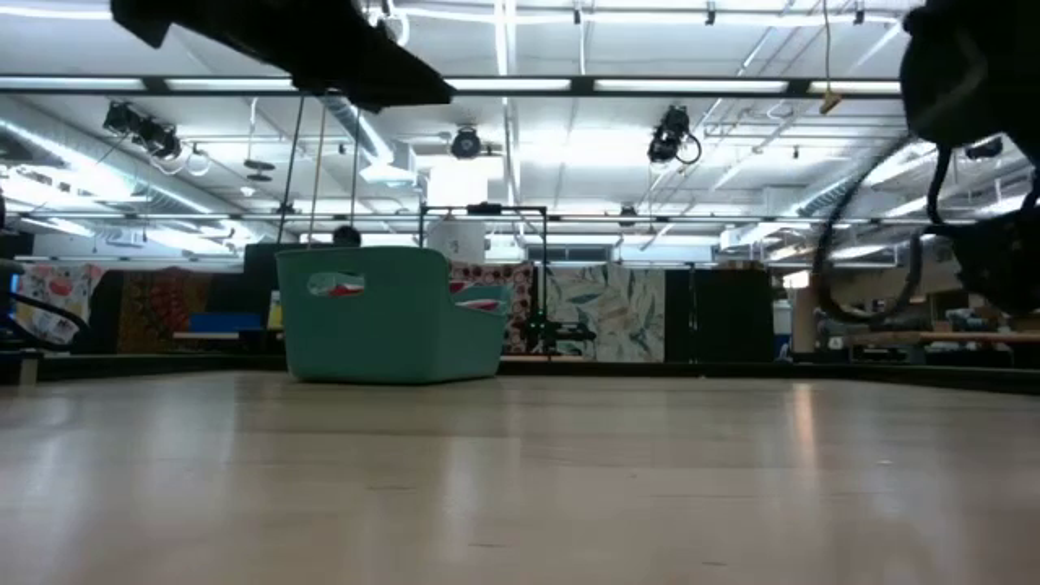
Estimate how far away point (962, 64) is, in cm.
24.0
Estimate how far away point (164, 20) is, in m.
0.359
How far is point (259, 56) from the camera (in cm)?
27.3
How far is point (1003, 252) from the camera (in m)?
0.275
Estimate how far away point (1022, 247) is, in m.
0.269
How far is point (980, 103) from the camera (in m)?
0.236
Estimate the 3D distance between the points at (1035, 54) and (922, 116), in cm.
4.4
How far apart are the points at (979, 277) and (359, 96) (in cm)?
38.6
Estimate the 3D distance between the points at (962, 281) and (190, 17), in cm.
48.7
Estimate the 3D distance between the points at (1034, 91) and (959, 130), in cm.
2.7
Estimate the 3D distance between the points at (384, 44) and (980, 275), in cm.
35.5
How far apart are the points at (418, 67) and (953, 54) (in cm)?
27.0
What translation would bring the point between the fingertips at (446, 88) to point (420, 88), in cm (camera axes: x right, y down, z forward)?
-1.3, 0.7, -1.7
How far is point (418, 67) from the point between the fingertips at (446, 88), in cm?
2.5
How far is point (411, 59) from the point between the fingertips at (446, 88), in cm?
2.9
